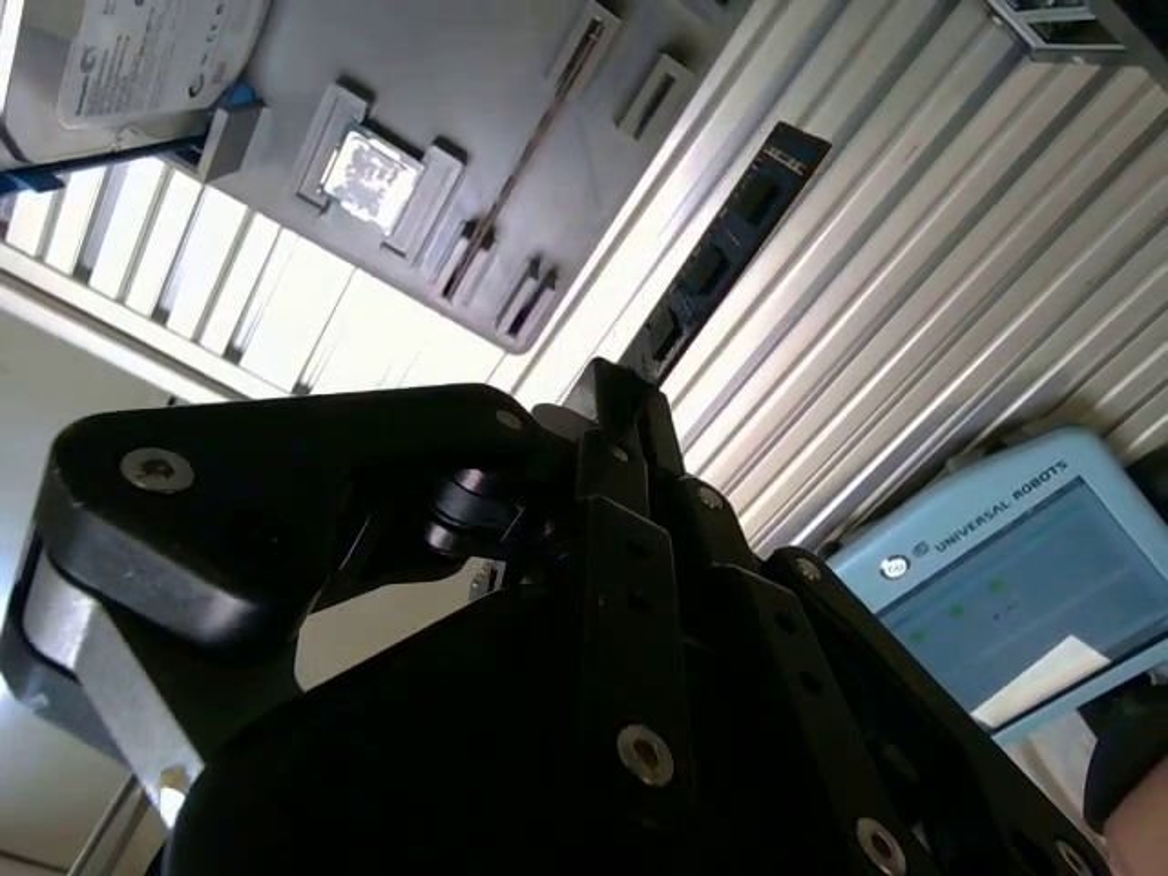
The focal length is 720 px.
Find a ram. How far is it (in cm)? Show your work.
Location: (730, 239)
Opposite edges: (642, 372), (804, 134)
Apparent size = sqrt((804 - 642)^2 + (372 - 134)^2) = 288 px
Actual size ≈ 5.6 cm
Depth = focal length * actual size / apparent size = 720 * 5.6 / 288 = 14.0 cm
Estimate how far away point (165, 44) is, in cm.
24.2
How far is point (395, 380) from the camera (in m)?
0.394
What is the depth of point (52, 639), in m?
0.072
